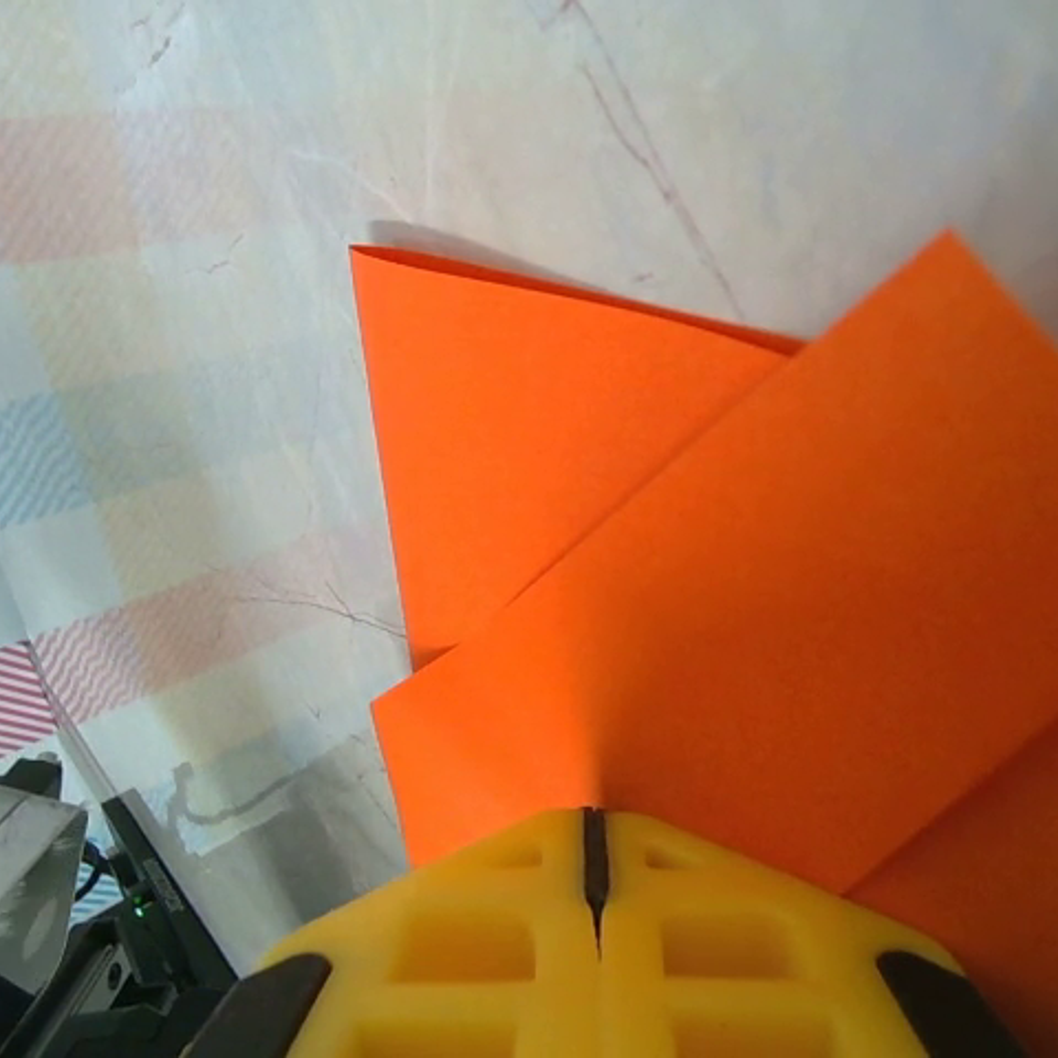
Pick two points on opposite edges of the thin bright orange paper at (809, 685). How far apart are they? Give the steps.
Physical span ≈ 3.2 cm
Edge pixels: (644, 488), (924, 822)
Span in pixels = √((924 - 644)² + (822 - 488)²) = 436 px
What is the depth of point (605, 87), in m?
0.06
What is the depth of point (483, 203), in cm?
7.4
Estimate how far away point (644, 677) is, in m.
0.08
